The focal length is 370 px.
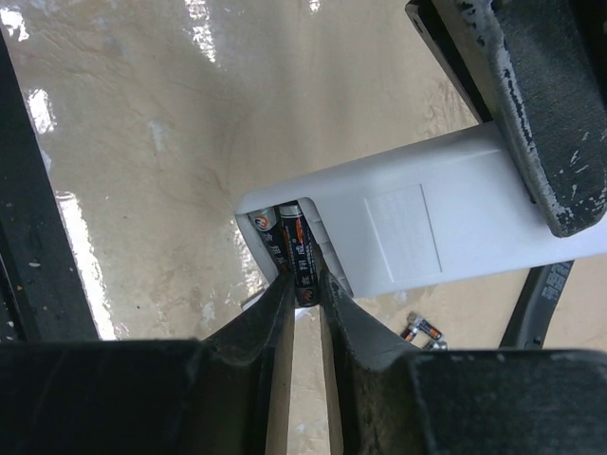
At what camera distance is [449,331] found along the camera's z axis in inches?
14.35

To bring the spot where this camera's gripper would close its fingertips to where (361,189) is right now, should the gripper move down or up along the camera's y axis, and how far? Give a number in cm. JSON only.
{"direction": "up", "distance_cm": 3.1}

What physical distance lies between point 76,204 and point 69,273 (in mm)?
46

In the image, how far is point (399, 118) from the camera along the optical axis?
313mm

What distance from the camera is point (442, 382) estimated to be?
0.031 m

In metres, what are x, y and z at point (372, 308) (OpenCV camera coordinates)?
(0.054, 0.066, 0.327)

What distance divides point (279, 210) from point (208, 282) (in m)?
0.163

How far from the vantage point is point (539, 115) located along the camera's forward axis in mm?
84

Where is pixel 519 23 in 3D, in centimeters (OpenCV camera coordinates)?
(4.1, -4.1, 7.2)

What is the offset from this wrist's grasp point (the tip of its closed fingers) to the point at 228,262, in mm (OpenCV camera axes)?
(-60, 3, 125)

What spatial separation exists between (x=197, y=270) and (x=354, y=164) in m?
0.184

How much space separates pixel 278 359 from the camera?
0.252 feet

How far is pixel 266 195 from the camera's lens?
0.126 metres

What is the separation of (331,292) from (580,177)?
0.242 ft

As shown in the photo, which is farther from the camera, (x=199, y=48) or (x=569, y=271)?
(x=569, y=271)

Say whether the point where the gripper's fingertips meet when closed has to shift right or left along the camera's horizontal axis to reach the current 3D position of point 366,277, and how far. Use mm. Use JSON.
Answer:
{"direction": "right", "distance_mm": 20}

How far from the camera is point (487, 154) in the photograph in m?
0.103

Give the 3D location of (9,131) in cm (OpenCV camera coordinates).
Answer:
(-18.0, -6.1, 22.0)

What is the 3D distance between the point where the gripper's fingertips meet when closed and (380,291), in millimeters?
32

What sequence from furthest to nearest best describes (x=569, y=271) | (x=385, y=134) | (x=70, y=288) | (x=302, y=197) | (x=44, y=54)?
(x=569, y=271)
(x=385, y=134)
(x=70, y=288)
(x=44, y=54)
(x=302, y=197)

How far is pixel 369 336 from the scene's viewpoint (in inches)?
3.20

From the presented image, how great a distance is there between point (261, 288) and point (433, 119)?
0.680 ft

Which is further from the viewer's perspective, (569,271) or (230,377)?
(569,271)

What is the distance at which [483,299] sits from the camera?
37.6cm

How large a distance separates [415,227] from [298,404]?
0.247m

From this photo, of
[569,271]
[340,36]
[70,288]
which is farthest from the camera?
[569,271]

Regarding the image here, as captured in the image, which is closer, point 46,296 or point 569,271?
point 46,296
